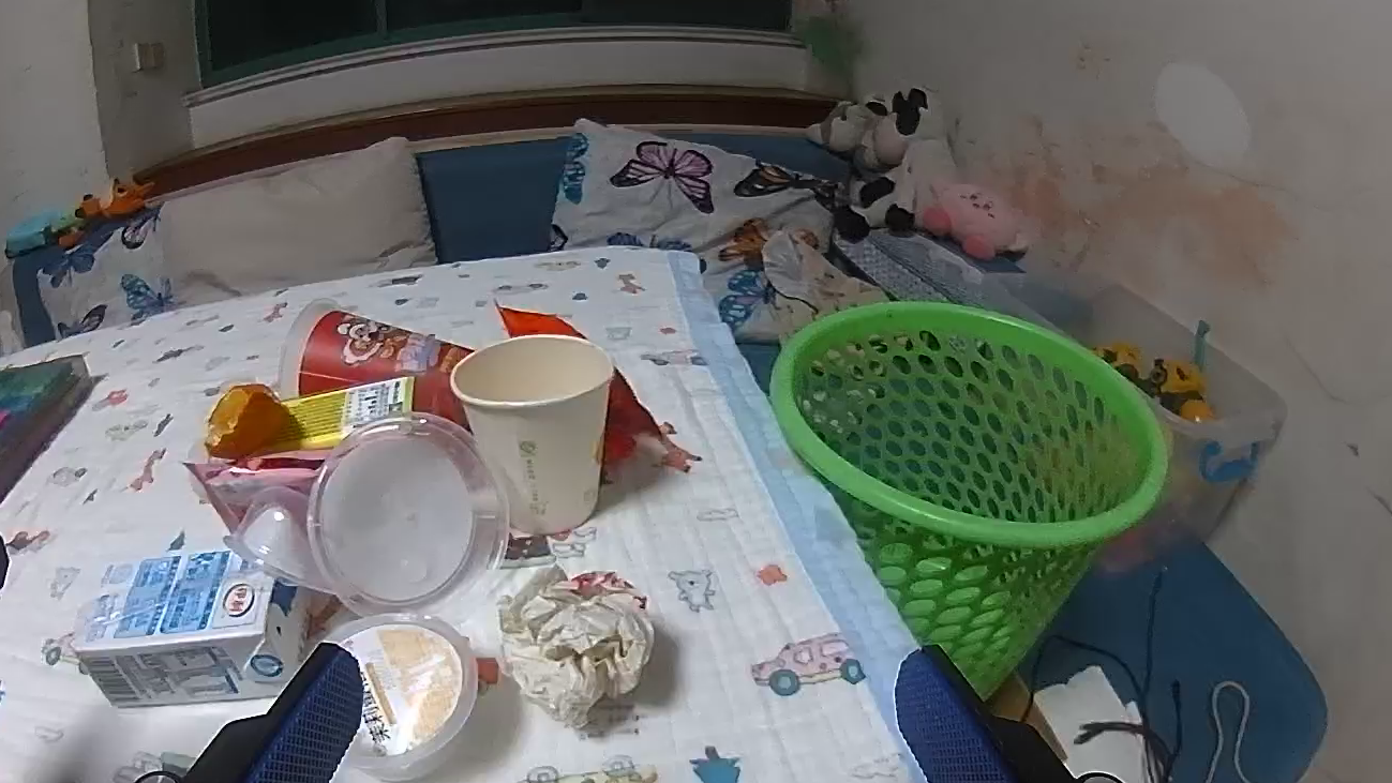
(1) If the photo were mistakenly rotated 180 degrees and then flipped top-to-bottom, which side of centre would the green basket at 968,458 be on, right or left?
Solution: left
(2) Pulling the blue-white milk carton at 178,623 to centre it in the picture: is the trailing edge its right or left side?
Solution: left
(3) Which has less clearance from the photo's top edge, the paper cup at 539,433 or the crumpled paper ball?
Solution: the paper cup
